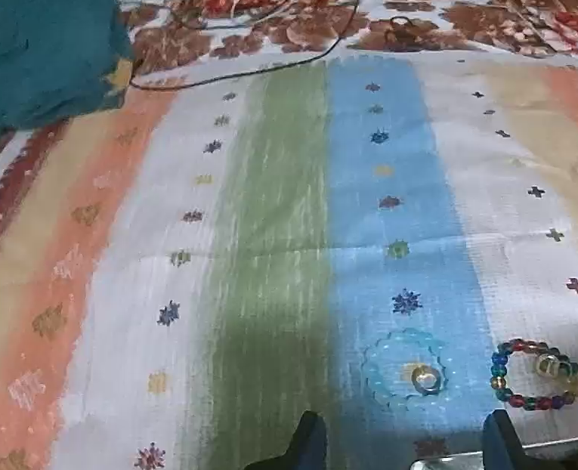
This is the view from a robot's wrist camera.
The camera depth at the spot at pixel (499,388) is 273 mm.
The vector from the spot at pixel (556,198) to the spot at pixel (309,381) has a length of 294 mm.
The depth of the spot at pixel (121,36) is 792 mm.
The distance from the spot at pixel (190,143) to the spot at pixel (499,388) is 426 mm.
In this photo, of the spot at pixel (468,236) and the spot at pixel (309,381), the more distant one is the spot at pixel (468,236).
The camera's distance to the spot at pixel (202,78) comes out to 672 mm.
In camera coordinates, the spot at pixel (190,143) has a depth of 539 mm.
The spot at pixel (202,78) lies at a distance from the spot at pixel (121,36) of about 272 mm.
